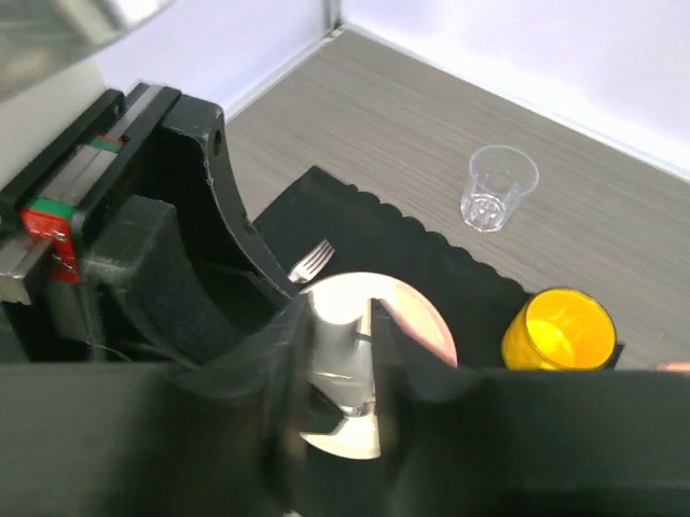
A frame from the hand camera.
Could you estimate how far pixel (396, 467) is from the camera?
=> Close to 78 mm.
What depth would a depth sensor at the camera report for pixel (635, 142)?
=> Depth: 652 mm.
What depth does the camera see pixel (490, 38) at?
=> Roughly 685 mm from the viewpoint.
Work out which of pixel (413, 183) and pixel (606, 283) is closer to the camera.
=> Looks like pixel (606, 283).
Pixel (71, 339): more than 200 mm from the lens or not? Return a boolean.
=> false
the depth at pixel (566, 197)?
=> Looks like 599 mm.
